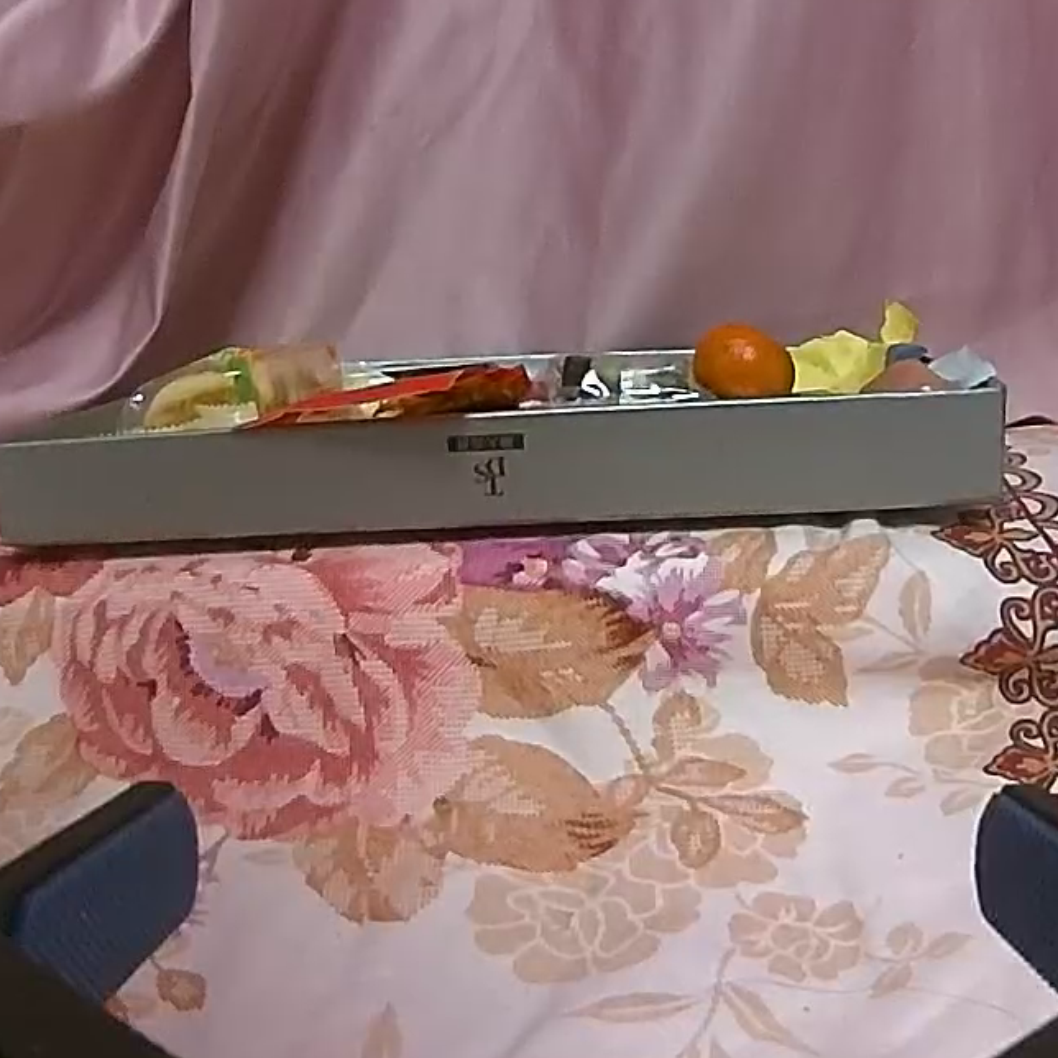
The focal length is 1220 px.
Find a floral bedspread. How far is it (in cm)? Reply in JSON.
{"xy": [562, 823], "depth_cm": 34.1}
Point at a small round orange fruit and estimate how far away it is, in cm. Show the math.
Location: (736, 363)
Endpoints: (692, 361), (792, 361)
Size in the image = 792 - 692 = 100 px
True size ≈ 3.4 cm
Distance = focal length * true size / size in the image = 1220 * 3.4 / 100 = 41.5 cm
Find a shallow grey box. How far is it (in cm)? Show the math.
Location: (690, 460)
Endpoints: (495, 412), (498, 527)
Size in the image = sqrt((498 - 495)^2 + (527 - 412)^2) = 115 px
True size ≈ 3.6 cm
Distance = focal length * true size / size in the image = 1220 * 3.6 / 115 = 38.2 cm
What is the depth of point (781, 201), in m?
0.620
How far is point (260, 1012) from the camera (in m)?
0.273
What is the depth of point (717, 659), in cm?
36.7
